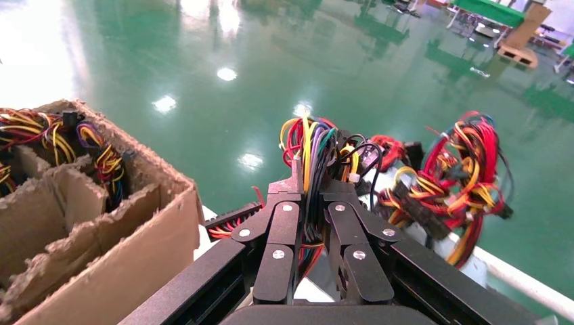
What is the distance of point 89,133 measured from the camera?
0.365m

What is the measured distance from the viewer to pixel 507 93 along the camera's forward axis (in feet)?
10.884

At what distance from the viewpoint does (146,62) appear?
2.145 meters

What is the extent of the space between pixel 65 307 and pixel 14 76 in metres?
2.173

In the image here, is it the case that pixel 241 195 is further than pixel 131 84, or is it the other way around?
pixel 131 84

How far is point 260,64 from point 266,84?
0.306 metres

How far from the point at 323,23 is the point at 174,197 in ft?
11.931

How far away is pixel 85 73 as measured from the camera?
1.913 metres

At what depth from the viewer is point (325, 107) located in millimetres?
2303

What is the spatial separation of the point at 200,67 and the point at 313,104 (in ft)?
3.003

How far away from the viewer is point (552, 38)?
470.3 centimetres

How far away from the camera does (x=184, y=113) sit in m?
1.876

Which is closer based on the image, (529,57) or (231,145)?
(231,145)

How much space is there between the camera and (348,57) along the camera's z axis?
3.019m

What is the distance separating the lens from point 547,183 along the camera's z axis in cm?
232.1

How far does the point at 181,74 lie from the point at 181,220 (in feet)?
6.687

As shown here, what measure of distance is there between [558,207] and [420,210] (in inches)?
102.91

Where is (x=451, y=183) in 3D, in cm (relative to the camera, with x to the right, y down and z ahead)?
(17.0, 1.9, 30.7)

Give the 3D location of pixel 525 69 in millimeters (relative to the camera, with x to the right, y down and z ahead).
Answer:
(3216, -1310, 3972)

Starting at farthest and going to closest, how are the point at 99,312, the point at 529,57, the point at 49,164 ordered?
1. the point at 529,57
2. the point at 49,164
3. the point at 99,312

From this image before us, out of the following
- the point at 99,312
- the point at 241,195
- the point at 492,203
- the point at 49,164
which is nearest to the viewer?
the point at 492,203

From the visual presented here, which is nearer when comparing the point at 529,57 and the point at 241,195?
the point at 241,195

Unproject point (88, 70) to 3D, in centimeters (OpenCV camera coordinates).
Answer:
(-133.2, -63.1, 194.1)
